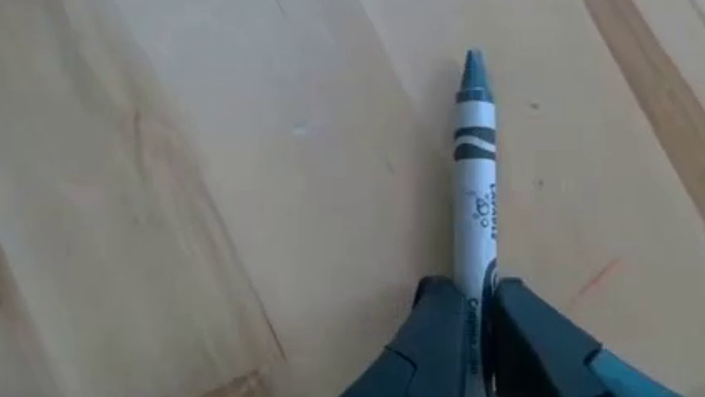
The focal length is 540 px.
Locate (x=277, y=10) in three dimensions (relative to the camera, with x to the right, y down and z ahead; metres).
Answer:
(-0.016, -0.041, 0.122)

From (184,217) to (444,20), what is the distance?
0.069 metres

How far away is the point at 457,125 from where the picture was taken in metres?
0.106

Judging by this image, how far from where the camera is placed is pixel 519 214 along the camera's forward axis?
109 mm

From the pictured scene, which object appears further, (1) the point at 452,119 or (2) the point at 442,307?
(1) the point at 452,119

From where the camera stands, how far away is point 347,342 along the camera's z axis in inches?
4.37

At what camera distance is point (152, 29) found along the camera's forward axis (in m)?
0.125

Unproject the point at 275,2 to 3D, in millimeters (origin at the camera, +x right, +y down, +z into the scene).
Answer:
(-16, -42, 122)

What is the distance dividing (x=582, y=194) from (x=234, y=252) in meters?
0.073

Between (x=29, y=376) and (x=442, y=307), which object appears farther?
(x=29, y=376)

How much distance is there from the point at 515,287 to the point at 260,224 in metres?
0.054

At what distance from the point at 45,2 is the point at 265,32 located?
49 mm

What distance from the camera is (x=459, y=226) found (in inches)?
4.03

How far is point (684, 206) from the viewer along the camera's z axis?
4.08 inches

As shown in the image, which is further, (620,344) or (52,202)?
(52,202)

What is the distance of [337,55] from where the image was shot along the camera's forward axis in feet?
0.389

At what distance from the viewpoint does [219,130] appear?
0.120 metres
